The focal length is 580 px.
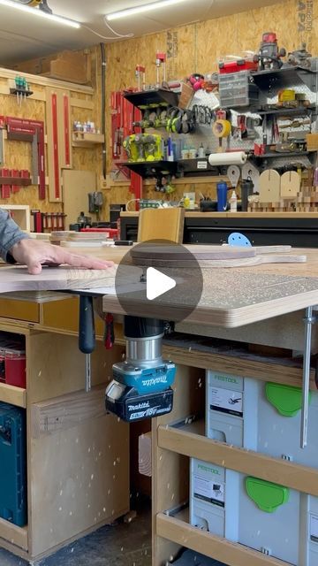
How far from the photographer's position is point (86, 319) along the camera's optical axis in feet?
3.59

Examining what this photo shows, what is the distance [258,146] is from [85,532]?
11.0 feet

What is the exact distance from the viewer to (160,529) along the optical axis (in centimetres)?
156

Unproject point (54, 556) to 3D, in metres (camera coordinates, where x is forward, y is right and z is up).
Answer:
(2.06, -0.37, -0.97)

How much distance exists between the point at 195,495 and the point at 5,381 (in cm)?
83

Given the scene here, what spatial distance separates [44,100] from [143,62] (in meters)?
1.08

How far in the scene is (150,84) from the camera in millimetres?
5805

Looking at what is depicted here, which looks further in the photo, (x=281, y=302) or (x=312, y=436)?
(x=312, y=436)

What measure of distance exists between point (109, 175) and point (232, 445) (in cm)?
526

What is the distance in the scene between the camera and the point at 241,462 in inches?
55.1

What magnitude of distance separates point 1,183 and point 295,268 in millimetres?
4837

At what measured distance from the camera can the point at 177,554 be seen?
1628 mm

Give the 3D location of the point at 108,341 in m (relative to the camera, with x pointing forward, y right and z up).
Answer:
(1.32, -0.11, -0.13)

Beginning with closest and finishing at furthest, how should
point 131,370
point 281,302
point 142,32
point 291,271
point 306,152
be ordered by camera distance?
point 281,302
point 131,370
point 291,271
point 306,152
point 142,32

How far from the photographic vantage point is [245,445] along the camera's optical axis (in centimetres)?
142

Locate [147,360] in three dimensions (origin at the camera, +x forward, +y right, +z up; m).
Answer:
(0.97, -0.02, -0.13)

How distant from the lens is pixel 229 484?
1481 millimetres

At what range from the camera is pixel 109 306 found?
86 centimetres

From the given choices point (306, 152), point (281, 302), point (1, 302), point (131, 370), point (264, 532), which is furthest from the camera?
point (306, 152)

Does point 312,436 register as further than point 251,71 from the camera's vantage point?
No

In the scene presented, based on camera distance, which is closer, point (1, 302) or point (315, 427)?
point (315, 427)

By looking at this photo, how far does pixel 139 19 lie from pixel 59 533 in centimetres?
482

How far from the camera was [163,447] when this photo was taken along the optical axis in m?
1.54
